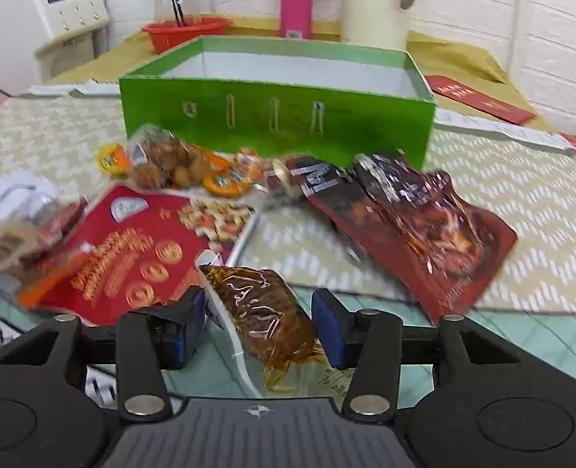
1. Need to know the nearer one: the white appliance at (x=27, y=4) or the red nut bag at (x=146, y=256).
the red nut bag
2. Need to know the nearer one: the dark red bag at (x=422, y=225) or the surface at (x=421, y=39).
the dark red bag at (x=422, y=225)
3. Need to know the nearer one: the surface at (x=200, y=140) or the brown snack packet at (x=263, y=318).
the brown snack packet at (x=263, y=318)
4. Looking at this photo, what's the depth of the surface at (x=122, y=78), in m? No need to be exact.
0.30 meters
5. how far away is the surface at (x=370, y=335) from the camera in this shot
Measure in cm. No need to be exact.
9 centimeters
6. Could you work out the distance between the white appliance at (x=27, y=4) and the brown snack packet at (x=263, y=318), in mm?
822 millimeters
